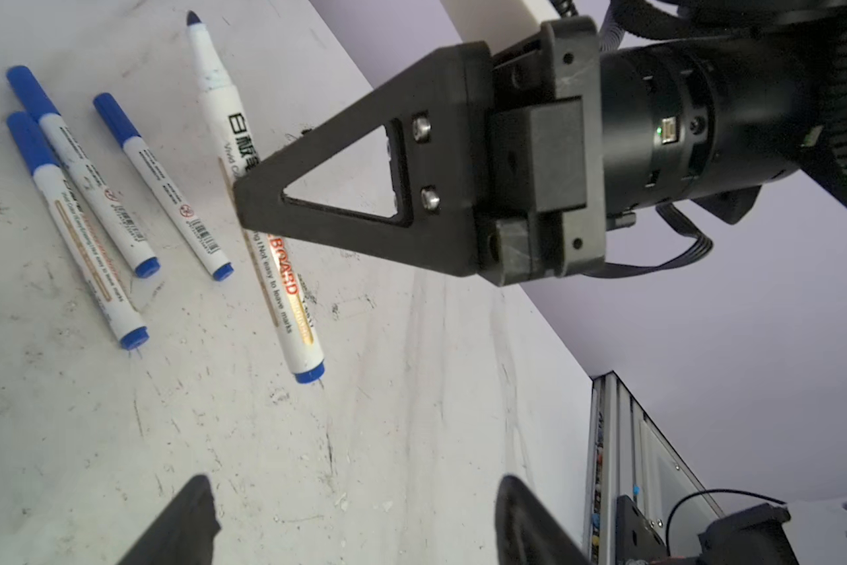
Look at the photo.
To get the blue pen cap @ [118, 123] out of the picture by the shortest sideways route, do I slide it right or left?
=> left
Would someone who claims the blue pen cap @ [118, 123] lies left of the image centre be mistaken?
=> no
